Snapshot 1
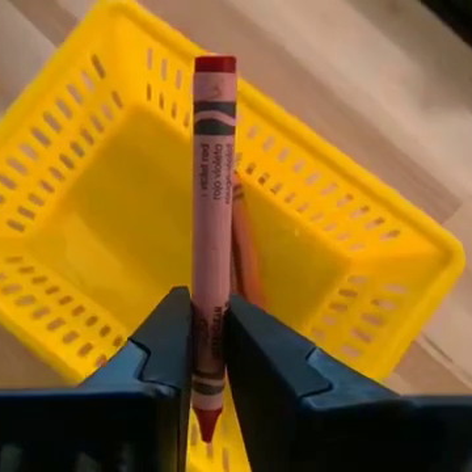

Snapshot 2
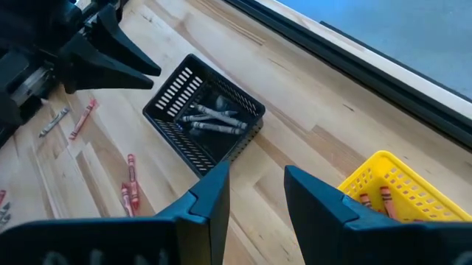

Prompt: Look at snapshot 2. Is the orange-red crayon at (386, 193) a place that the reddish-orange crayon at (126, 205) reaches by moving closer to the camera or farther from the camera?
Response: Closer.

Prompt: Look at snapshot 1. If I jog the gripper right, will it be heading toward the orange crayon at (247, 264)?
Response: Yep.

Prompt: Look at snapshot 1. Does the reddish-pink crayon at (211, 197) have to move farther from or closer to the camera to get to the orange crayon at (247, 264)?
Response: Farther.

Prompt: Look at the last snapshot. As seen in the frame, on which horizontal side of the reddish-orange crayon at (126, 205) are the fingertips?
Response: Right.

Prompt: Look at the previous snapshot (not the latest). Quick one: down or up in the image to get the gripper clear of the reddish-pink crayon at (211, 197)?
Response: Down.

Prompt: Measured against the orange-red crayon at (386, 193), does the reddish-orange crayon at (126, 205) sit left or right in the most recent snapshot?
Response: Left.

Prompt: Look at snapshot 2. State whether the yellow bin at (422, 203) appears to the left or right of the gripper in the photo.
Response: Right.

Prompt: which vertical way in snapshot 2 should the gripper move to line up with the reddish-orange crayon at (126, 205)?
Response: Down.

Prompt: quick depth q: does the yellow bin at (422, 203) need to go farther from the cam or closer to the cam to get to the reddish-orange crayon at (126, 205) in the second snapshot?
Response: Farther.

